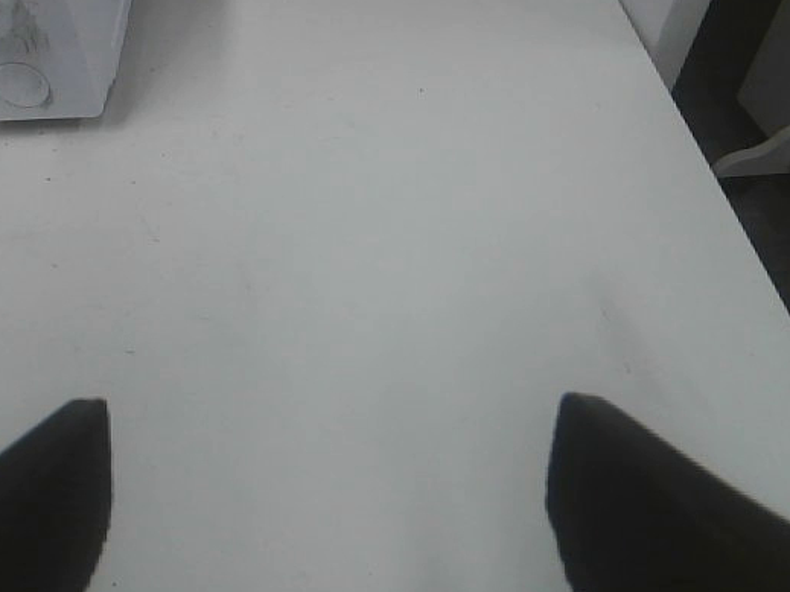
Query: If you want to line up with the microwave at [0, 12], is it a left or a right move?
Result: left
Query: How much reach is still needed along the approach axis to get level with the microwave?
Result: around 36 centimetres
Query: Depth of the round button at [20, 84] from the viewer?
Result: around 49 centimetres
